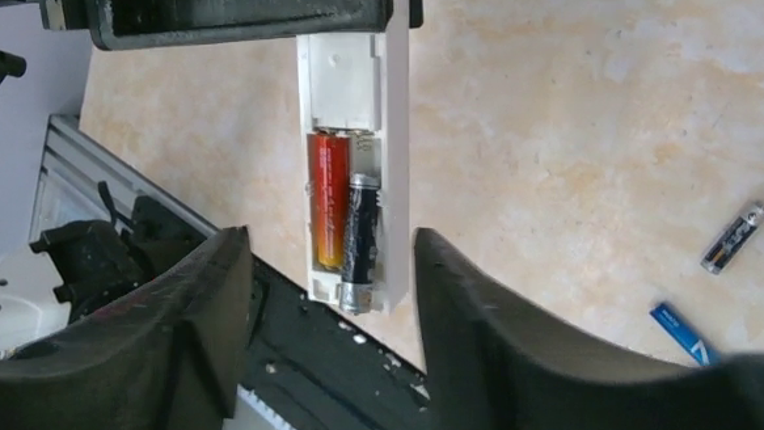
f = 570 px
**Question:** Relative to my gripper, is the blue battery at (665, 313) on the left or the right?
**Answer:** right

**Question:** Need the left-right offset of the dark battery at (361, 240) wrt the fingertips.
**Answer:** right 9 mm

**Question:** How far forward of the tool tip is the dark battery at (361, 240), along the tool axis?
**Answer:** 12 mm

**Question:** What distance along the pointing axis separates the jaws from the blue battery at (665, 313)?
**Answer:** 57 mm

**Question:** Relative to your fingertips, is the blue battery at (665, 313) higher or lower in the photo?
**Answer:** lower

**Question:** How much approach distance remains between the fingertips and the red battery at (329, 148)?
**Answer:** 32 mm

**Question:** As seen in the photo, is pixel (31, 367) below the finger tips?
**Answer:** yes

